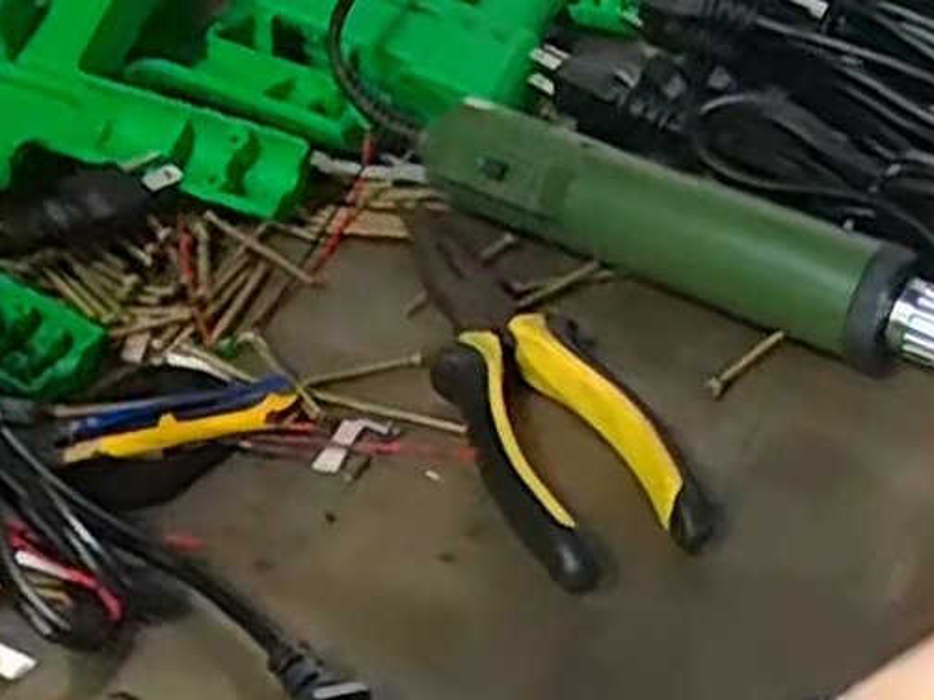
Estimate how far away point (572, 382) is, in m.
0.416
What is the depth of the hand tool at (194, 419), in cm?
40.1
